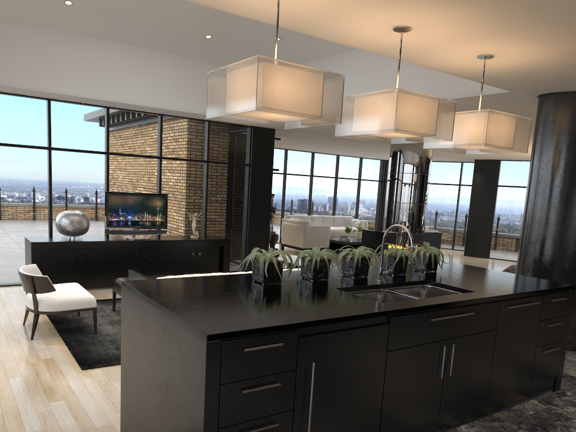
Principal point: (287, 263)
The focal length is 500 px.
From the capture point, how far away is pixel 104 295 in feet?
23.2

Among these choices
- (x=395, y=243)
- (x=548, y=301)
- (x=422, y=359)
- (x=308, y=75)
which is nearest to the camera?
(x=308, y=75)

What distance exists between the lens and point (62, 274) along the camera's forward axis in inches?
278

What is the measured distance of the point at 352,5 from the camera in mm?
2853

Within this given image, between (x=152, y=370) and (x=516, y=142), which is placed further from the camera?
(x=516, y=142)

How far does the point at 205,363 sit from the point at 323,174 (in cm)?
1370

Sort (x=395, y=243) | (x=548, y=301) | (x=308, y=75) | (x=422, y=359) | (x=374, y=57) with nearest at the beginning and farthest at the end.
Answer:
(x=308, y=75) → (x=422, y=359) → (x=548, y=301) → (x=374, y=57) → (x=395, y=243)

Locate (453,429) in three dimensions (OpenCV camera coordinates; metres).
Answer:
(1.06, 1.06, 3.17)

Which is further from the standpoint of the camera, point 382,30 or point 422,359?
point 382,30

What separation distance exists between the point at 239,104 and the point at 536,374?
9.51 ft

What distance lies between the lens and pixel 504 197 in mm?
13681

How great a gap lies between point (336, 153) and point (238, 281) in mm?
12245

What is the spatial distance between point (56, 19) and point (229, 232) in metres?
4.29

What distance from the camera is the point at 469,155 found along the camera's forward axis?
1276cm

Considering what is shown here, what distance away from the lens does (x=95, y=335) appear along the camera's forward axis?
5.24 metres

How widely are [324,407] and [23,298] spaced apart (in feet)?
18.2

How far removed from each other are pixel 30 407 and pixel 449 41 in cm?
393

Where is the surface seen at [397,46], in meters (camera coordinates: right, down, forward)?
(0.80, -1.57, 3.59)

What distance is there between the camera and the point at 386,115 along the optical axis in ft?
9.76

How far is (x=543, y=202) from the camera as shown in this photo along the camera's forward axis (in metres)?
4.94

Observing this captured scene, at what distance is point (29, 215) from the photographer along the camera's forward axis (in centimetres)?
733

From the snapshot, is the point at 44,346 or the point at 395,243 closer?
the point at 44,346

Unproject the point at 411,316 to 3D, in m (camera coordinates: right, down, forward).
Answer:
(0.69, 0.29, 2.77)
